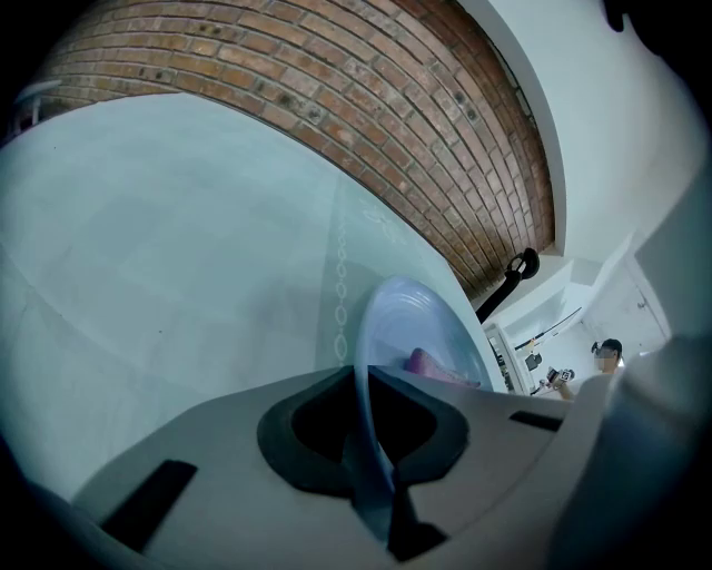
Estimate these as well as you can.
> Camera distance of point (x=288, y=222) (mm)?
168 mm
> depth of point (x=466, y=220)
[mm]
652 mm
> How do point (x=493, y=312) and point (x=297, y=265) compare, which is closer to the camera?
point (x=297, y=265)
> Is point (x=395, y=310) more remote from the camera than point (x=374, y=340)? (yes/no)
yes
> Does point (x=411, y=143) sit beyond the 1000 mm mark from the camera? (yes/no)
no
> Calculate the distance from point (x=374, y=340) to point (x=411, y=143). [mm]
596 mm
